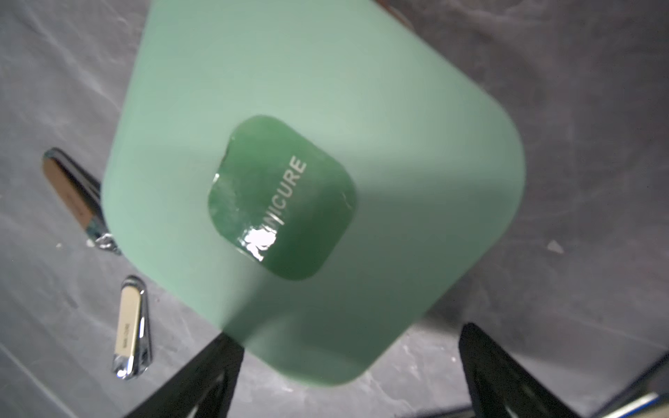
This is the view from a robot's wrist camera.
[request] With sorted(objs, key=lambda o: -o.x), would the cream-handled clipper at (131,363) appear before or after a detection at the image's centre column?
A. after
B. before
[reply] A.
[request] From the point of view of a person staring straight into this camera, is the cream-handled clipper toward their right or left?
A. right
B. left
[reply] A.
